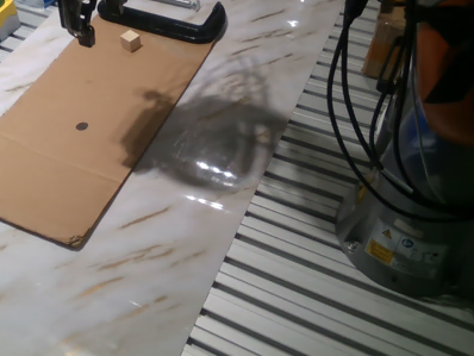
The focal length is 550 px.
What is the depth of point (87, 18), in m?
0.78
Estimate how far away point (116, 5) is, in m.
0.86
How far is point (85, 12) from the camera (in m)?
0.77
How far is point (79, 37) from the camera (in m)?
0.80
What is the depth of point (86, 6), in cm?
77.2
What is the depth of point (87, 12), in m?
0.78
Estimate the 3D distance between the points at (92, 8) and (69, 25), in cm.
4.0
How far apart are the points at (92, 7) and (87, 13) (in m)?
0.01
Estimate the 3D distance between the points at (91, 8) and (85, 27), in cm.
3.2
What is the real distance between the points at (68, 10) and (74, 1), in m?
0.02
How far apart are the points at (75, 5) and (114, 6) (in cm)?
13.0
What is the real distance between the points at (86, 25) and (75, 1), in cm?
4.8
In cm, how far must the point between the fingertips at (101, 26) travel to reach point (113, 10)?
4.3
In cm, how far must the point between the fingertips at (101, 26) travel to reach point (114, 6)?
4.4
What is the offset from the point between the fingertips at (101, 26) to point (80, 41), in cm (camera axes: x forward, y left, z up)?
-3.8, 2.7, -2.9
